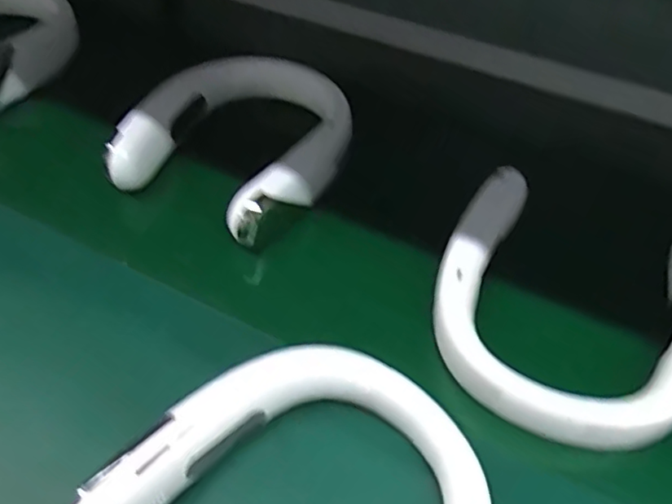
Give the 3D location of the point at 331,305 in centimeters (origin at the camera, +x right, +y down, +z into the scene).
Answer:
(-0.8, 9.8, 111.9)

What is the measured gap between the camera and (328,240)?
107.3cm

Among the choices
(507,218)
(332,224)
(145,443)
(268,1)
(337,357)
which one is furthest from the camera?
(268,1)

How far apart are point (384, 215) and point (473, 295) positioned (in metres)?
0.675

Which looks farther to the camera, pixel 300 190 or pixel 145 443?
pixel 300 190

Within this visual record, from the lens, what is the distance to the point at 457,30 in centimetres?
107.0

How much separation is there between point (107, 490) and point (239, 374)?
0.316ft

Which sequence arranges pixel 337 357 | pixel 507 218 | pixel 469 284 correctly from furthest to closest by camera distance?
pixel 507 218, pixel 469 284, pixel 337 357

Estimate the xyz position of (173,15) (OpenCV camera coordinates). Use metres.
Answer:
(-0.401, -0.580, 1.541)

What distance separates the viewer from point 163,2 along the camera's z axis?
4.949 ft

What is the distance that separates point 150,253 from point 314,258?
0.334 metres

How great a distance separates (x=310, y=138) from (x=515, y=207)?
7.20 inches

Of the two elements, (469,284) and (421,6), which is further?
(421,6)

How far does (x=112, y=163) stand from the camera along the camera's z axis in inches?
20.96

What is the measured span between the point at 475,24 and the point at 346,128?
59.0 cm

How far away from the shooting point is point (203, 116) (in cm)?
63.0

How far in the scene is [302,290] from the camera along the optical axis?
109.3 cm

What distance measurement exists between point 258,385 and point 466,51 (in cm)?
83.9

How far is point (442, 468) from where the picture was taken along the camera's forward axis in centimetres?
35.8

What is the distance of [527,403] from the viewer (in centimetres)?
38.3

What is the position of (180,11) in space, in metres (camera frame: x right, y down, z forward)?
(-0.380, -0.585, 1.527)

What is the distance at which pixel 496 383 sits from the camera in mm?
391
